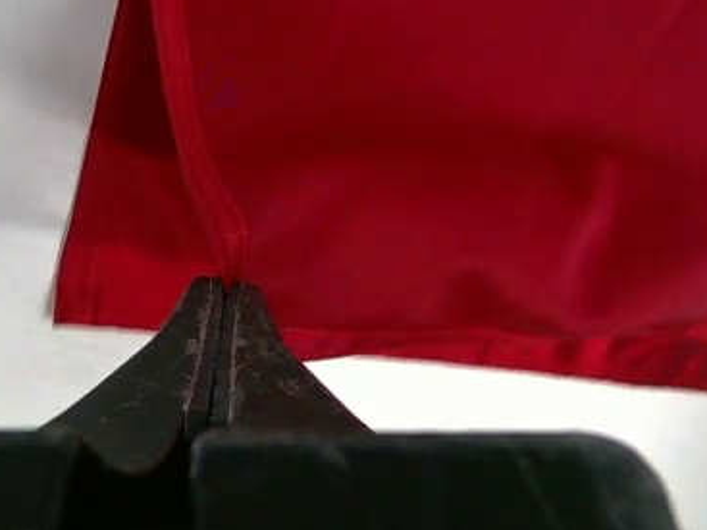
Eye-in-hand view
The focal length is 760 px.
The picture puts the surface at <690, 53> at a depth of 0.286 m.
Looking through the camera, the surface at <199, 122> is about 0.207 m away.
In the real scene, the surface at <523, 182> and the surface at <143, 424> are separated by 0.218 m, point to point.
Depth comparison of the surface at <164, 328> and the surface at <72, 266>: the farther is the surface at <72, 266>.
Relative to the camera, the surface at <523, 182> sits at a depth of 0.275 m.
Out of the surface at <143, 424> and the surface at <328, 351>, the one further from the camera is the surface at <328, 351>.
